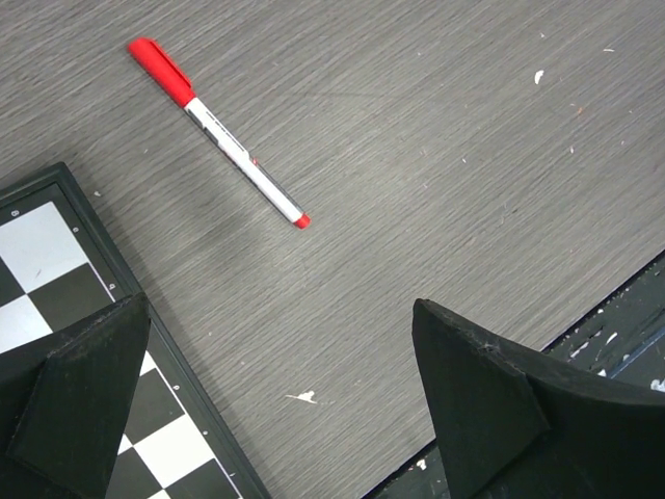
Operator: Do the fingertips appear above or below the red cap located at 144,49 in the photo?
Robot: Below
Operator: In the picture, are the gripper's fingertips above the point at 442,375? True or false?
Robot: True
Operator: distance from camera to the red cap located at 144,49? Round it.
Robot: Approximately 24 cm
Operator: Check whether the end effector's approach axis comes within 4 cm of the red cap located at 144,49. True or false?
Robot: False
